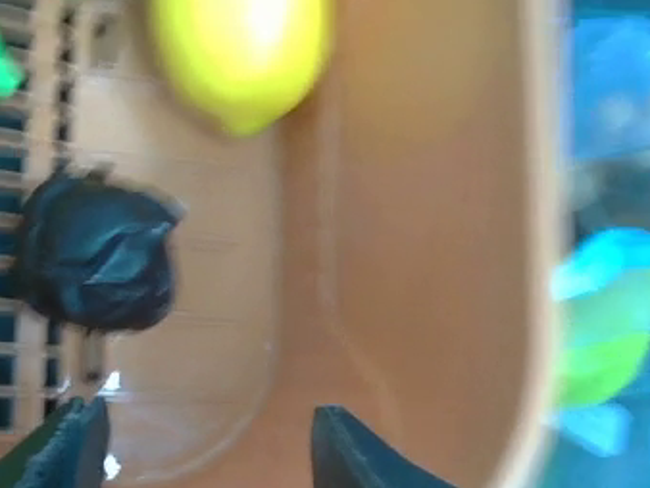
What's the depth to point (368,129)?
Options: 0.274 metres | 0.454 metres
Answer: 0.274 metres
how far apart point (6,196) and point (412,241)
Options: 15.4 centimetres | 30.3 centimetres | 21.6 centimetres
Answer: 15.4 centimetres
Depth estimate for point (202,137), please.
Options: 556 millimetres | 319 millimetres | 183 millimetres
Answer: 319 millimetres
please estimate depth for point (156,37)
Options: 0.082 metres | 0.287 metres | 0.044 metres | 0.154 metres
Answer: 0.287 metres
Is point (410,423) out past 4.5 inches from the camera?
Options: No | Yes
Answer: Yes
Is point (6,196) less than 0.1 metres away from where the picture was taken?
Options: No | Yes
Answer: No
